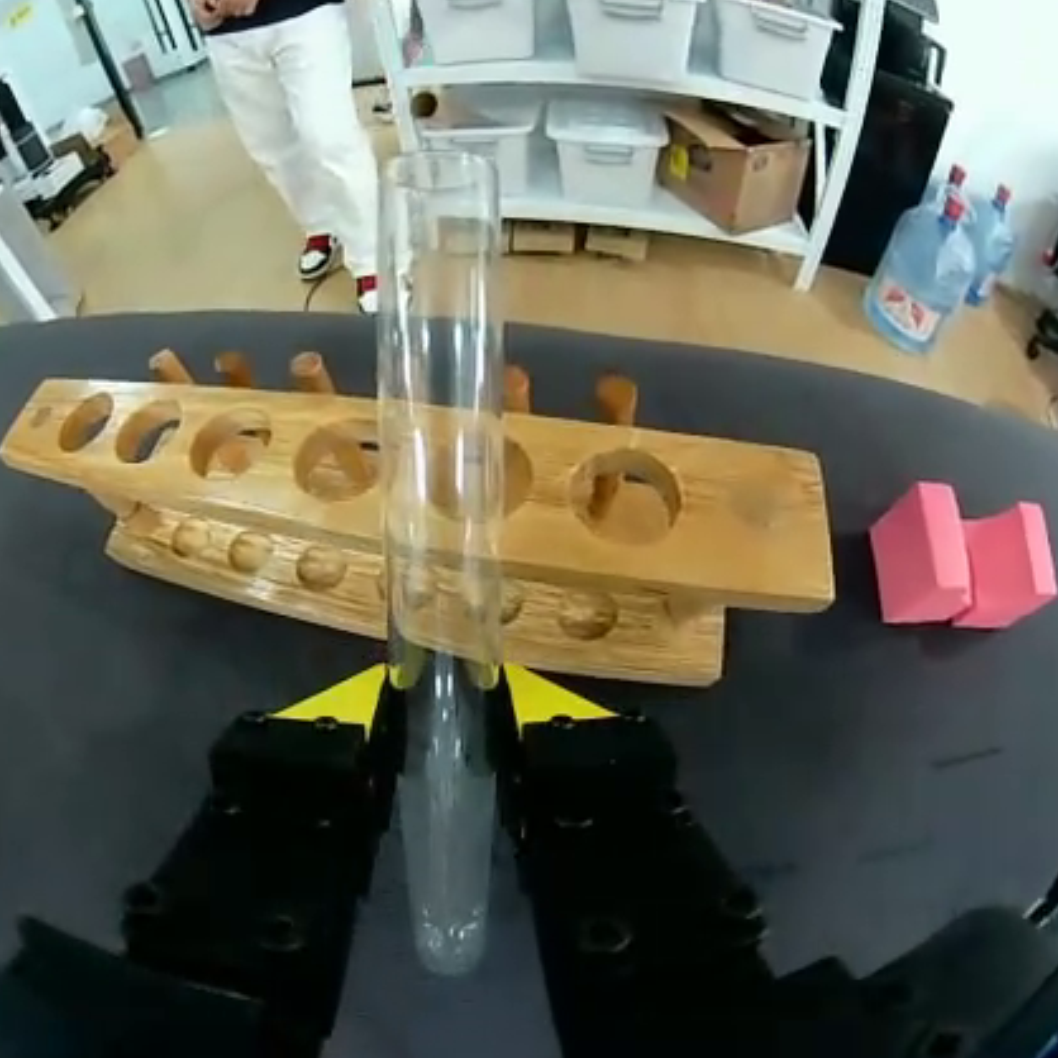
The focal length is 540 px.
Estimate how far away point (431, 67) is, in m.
1.001
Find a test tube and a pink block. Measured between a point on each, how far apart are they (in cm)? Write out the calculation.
Test tube: at (439, 196), depth ≈ 8.4 cm
Pink block: at (917, 537), depth ≈ 13.8 cm
Difference in the image plane ≈ 18.0 cm
Depth difference = 13.8 − 8.4 = 5.4 cm
Total distance = √(difference in the image plane² + depth difference²) = √(18.0² + 5.4²) = 18.8 cm
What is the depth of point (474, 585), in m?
0.090
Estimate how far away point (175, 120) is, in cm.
291.0
